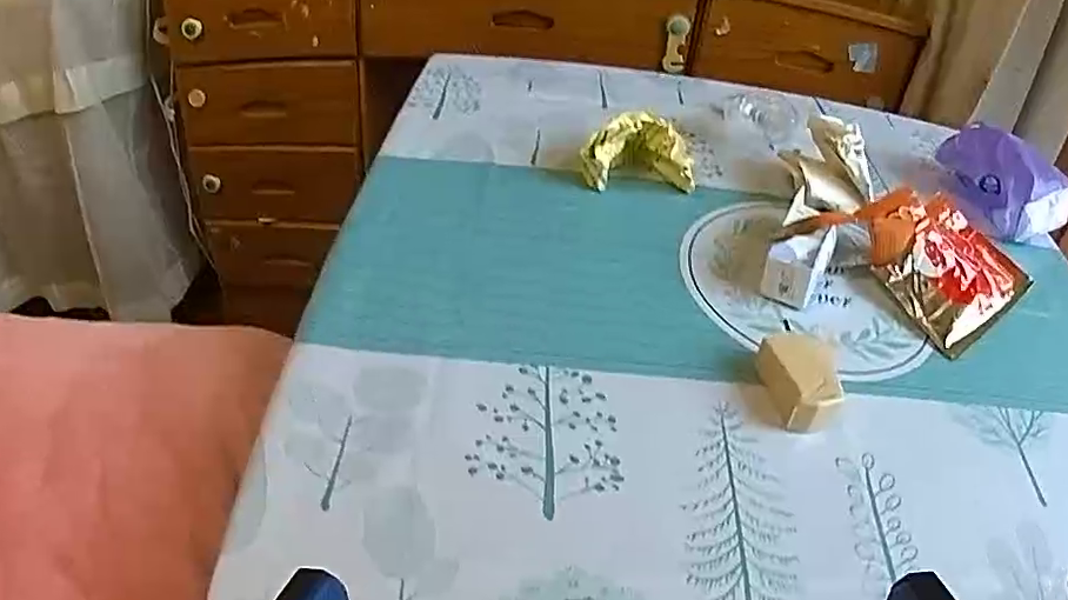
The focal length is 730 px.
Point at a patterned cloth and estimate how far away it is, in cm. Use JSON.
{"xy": [581, 546], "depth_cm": 36.2}
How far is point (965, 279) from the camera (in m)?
0.530
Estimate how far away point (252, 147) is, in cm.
109.0
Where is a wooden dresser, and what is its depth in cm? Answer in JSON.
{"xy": [300, 35], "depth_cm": 94.7}
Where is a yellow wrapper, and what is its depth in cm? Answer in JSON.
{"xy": [653, 142], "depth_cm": 58.9}
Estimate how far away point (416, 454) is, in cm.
38.9
